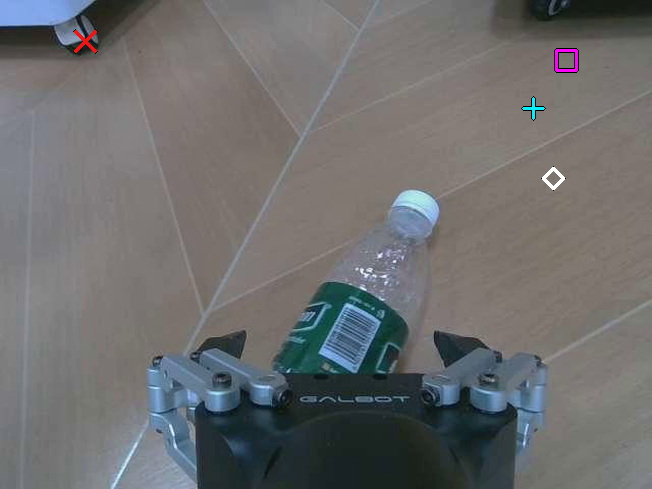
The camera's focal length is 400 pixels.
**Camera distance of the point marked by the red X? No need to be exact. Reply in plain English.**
The camera is 59 cm from the point marked by the red X.

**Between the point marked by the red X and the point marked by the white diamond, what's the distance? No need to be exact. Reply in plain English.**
~65 cm

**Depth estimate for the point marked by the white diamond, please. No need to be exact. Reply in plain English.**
It's 31 cm away.

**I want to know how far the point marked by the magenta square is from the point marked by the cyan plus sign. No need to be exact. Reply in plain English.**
About 8 cm apart.

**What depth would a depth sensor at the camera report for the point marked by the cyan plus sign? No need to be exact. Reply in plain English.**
Roughly 36 cm from the viewpoint.

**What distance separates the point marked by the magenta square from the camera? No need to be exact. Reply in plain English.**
Somewhere near 39 cm.

